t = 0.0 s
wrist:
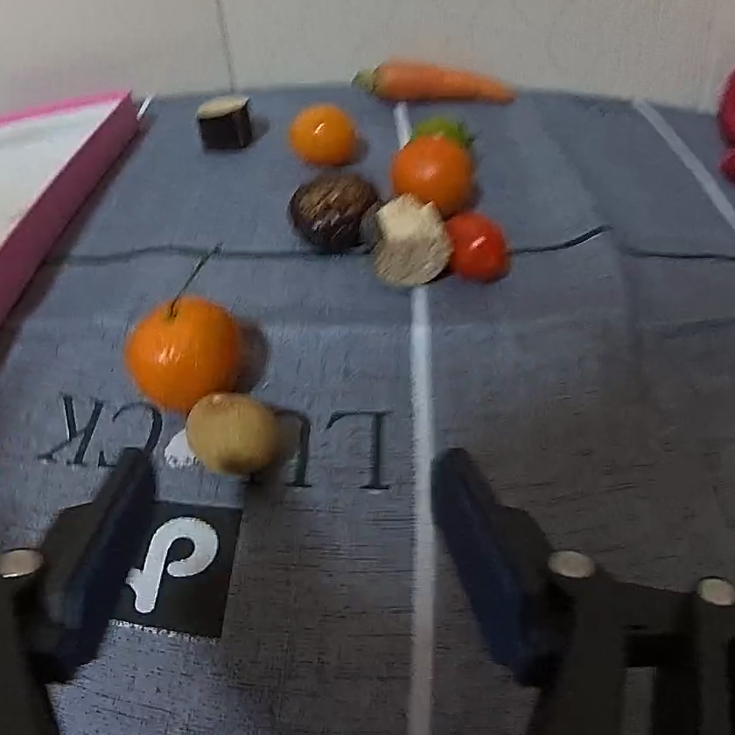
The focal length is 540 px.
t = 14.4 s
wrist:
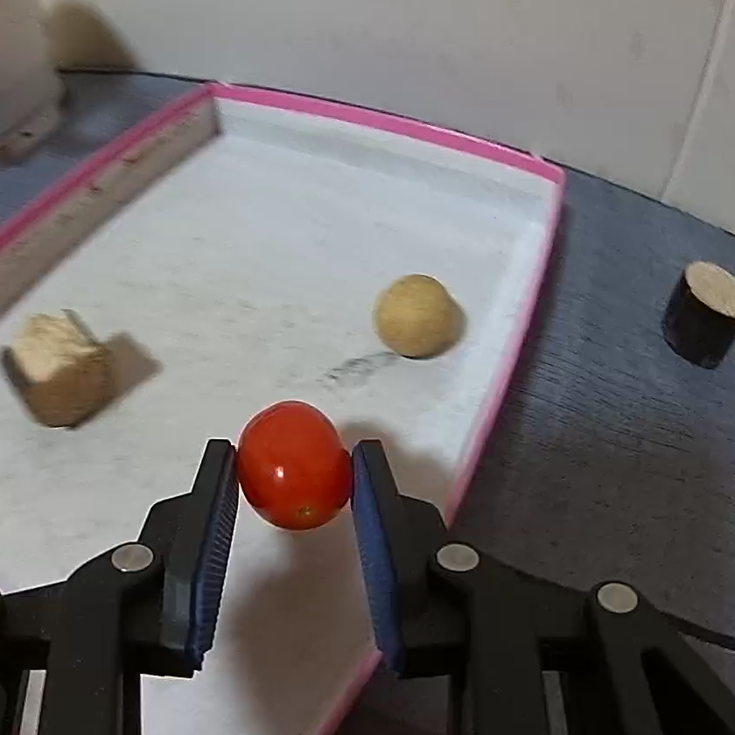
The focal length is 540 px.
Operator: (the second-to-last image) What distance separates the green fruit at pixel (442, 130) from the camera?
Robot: 255 millimeters
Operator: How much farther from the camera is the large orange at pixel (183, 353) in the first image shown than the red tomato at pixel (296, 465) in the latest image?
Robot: 56 millimeters
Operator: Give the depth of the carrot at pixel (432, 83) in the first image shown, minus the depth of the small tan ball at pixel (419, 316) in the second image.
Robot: 172 millimeters
